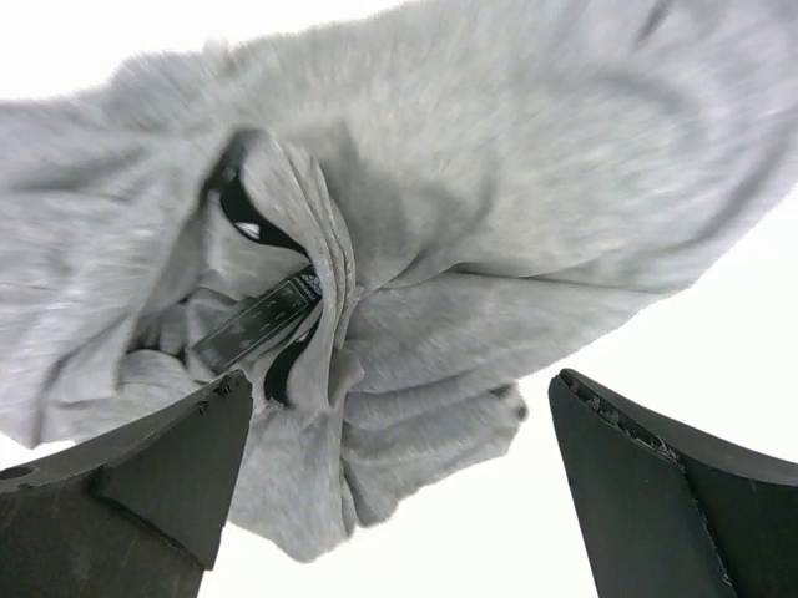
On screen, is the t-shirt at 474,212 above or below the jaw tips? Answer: In the picture, the t-shirt at 474,212 is above the jaw tips.
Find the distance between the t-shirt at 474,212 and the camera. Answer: The depth is 20.7 centimetres.
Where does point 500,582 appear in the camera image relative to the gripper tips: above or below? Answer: Point 500,582 appears below the gripper tips in the camera image.
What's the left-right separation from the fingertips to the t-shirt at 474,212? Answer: About 3.5 centimetres right, I think.
